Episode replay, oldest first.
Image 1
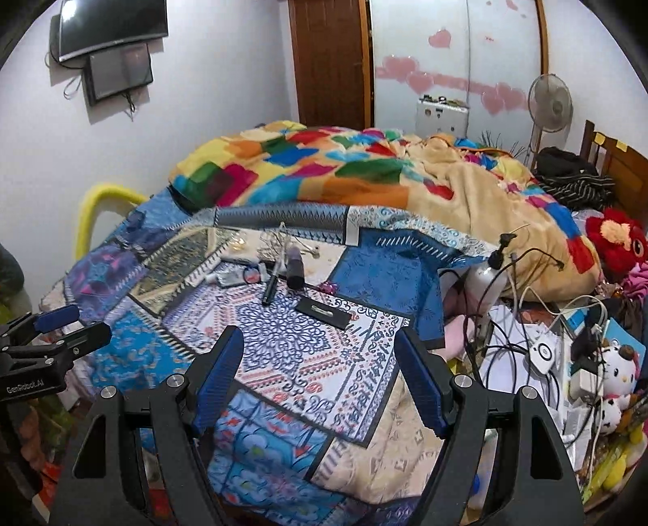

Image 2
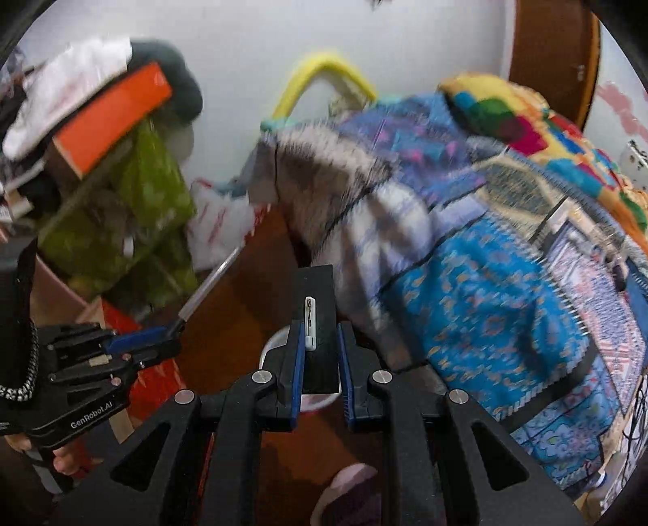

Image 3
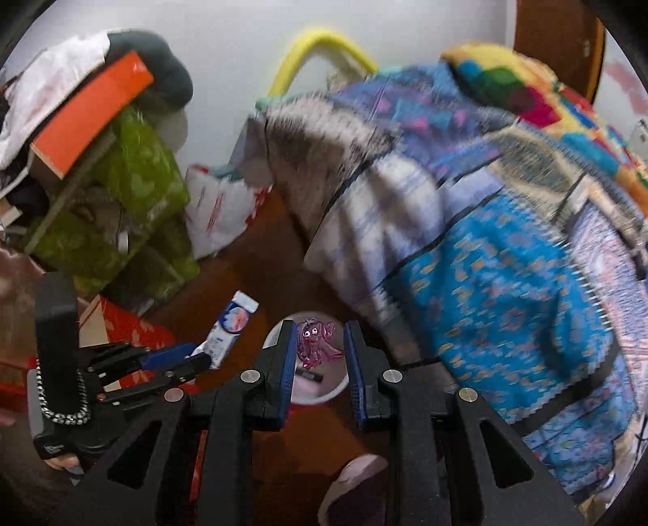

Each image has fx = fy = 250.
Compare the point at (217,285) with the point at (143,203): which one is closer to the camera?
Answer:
The point at (143,203)
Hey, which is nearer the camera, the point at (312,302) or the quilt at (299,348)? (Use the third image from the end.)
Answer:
The quilt at (299,348)
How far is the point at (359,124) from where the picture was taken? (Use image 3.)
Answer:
26.7 cm
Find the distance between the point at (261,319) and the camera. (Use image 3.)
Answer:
70.5 cm
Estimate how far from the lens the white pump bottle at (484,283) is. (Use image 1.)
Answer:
31.9 cm
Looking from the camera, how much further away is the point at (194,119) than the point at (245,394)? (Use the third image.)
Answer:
66.4 cm
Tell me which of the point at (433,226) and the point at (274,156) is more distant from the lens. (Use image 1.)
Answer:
The point at (274,156)
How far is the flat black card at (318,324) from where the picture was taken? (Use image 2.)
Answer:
12.3 cm
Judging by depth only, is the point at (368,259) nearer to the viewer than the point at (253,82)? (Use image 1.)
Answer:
Yep
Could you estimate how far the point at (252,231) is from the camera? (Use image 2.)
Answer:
91.6 cm
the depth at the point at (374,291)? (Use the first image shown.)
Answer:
33.9 cm
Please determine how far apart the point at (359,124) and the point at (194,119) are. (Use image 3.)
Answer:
78.3 cm
